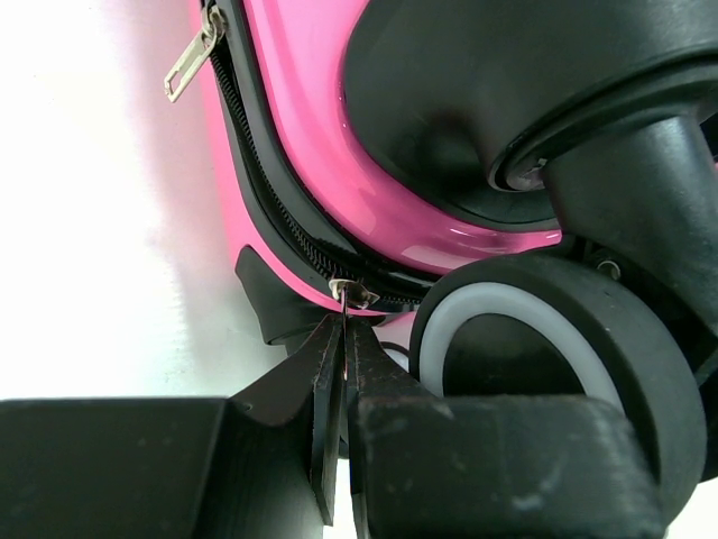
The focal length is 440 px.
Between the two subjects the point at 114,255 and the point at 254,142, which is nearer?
the point at 254,142

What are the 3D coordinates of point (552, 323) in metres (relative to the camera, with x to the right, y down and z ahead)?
(0.037, 0.009, 0.085)

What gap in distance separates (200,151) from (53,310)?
0.113 metres

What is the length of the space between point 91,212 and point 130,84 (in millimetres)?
82

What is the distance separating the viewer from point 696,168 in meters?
0.087

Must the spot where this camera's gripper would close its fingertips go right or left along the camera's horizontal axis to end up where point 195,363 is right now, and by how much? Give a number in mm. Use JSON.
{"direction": "left", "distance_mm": 77}

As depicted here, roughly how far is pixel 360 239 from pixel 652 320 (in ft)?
0.293

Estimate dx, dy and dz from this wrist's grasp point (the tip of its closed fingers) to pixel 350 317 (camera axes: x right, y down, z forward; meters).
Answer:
(0.002, -0.003, -0.009)

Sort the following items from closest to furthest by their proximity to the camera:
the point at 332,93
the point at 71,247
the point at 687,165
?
1. the point at 687,165
2. the point at 332,93
3. the point at 71,247

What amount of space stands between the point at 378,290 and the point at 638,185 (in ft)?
0.284

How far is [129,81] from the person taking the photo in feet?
0.810

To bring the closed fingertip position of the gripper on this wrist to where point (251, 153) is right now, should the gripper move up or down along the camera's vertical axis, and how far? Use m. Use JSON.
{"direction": "up", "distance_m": 0.060}

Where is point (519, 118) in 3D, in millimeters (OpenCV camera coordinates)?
(35, -35, 97)

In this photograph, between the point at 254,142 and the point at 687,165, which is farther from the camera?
the point at 254,142

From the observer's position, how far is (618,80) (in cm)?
8.3

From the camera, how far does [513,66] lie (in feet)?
0.316

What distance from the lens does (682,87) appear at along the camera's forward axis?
0.081 meters

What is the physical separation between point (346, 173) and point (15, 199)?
17.2 cm

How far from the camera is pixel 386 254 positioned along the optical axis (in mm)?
153

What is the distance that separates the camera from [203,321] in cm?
22.5

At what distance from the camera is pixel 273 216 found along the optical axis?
0.161 meters

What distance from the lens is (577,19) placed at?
0.086m

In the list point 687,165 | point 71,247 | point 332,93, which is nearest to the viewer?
point 687,165

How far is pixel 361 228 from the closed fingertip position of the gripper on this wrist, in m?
0.033

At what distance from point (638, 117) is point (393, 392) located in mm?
74

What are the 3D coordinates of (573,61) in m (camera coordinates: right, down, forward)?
(0.042, -0.043, 0.087)

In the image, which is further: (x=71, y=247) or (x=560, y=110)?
(x=71, y=247)
